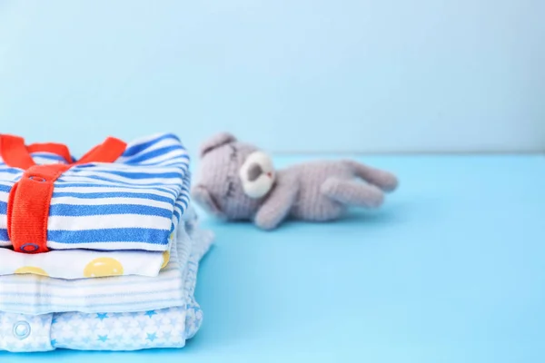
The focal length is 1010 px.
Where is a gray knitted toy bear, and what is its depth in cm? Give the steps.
Location: (281, 190)
Endpoints: (197, 181), (391, 190)
Size in pixels = sqrt((391 - 197)^2 + (190 - 181)^2) = 194 px
True size: about 15.0 cm
Distance from the camera = focal length * true size / size in pixels = 1010 * 15.0 / 194 = 78.1 cm
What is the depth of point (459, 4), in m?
0.963
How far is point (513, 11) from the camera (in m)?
0.967
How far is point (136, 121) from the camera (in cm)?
98.0
